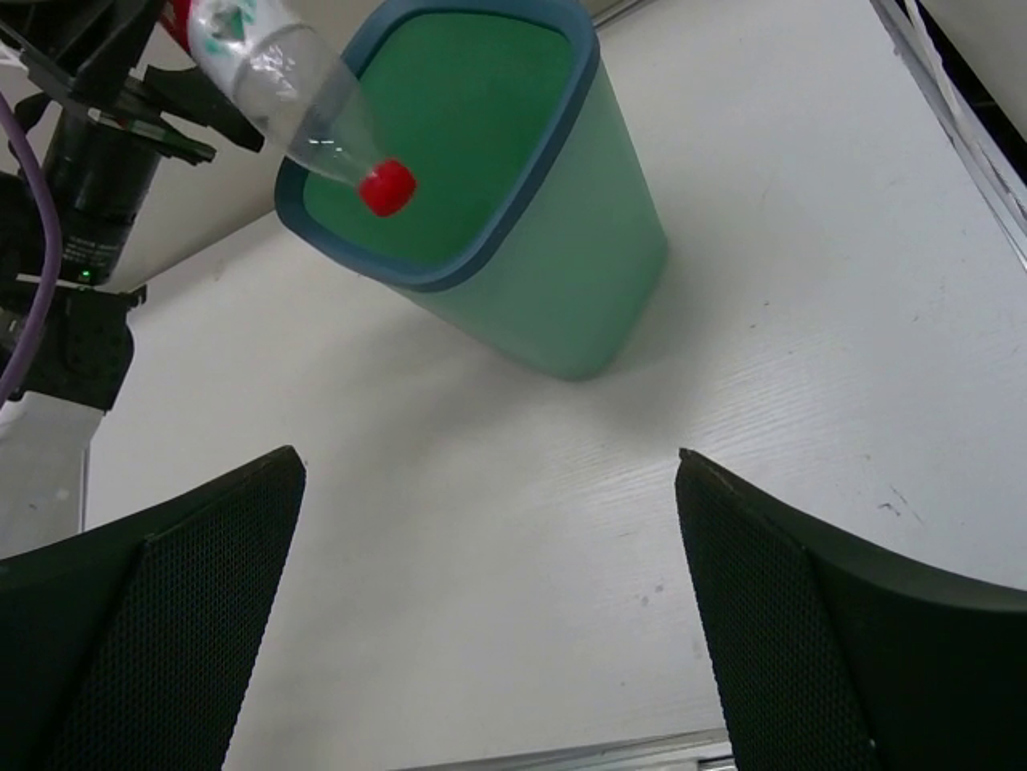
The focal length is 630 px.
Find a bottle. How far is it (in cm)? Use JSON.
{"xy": [288, 89], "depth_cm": 34.0}
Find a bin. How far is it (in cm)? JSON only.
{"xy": [594, 256], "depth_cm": 45.9}
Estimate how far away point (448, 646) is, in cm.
58.4
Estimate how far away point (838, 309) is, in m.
0.510
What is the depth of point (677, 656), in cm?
49.6
